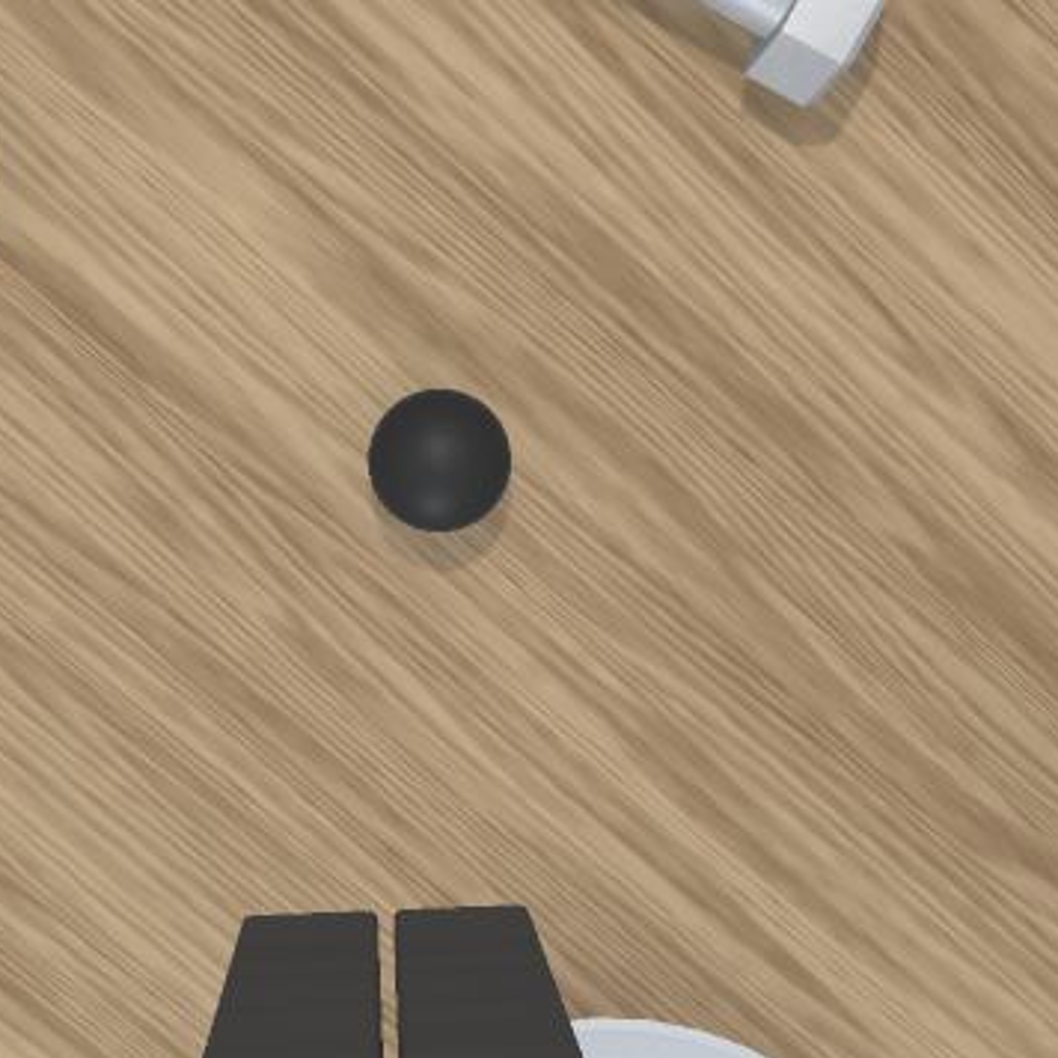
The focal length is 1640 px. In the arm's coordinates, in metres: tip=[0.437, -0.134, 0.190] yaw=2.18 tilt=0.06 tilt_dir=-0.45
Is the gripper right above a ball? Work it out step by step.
Ball: pixel (438, 459)
Going straight down, the gripper lands at: (430, 434)
Offset right in the picture ≈ 0.002 m
Offset up in the picture ≈ -0.005 m
Picture right, in the arm's axes = (cos(yaw), sin(yaw)) = (cos(2.18), sin(2.18)) = (-0.572, 0.820)
Picture up, in the arm's axes = (-sin(yaw), cos(yaw)) = (-0.820, -0.572)
Move = offset right * picture right + offset up * picture up = 0.002 * (-0.572, 0.820) + (-0.005) * (-0.820, -0.572) = (0.003, 0.004) m
Target = tip + move = (0.437, -0.134) + (0.003, 0.004) = (0.440, -0.130) m
Length of the move = sqrt(0.003^2 + 0.004^2) = 0.005 m
Lined up (within 0.02 m)? 0.005 < 0.02, so yes
